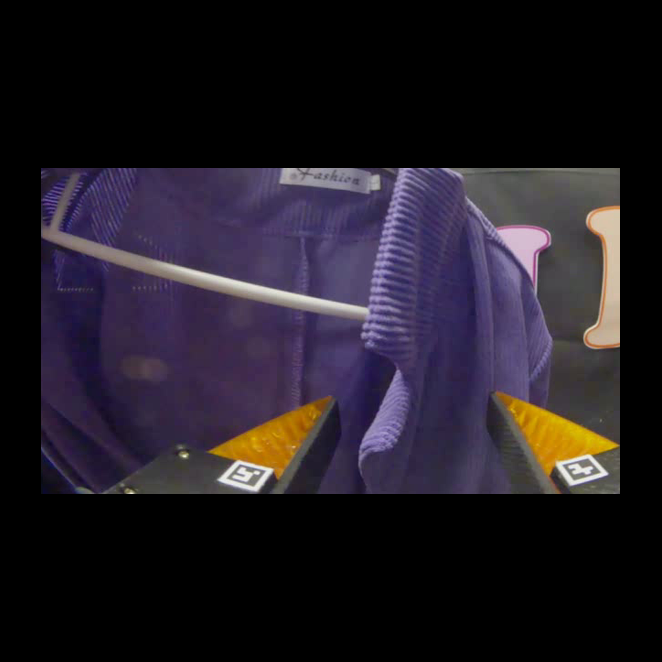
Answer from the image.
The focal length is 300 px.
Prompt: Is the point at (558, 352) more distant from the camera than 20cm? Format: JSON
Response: {"value": true}

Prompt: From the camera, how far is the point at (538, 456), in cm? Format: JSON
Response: {"value_cm": 7}

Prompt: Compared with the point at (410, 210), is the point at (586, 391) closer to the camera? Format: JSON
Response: {"value": false}

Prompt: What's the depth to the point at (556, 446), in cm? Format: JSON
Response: {"value_cm": 7}

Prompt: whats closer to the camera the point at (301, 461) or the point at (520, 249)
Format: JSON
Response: {"value": "point at (301, 461)"}

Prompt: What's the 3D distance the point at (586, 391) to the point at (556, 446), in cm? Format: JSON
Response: {"value_cm": 55}

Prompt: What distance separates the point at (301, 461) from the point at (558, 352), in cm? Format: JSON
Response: {"value_cm": 56}

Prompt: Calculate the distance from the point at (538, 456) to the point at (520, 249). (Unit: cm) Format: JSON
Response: {"value_cm": 52}

